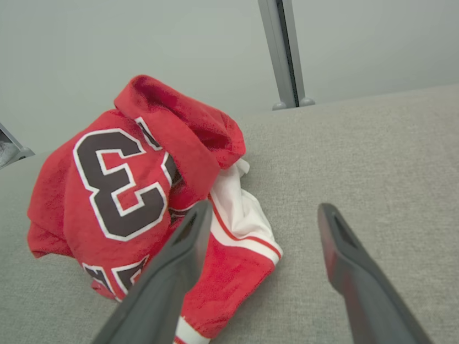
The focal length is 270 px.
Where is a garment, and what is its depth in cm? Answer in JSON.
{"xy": [152, 160], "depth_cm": 18.2}
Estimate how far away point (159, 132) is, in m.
0.18
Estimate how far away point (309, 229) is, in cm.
21.4
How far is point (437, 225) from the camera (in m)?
0.19
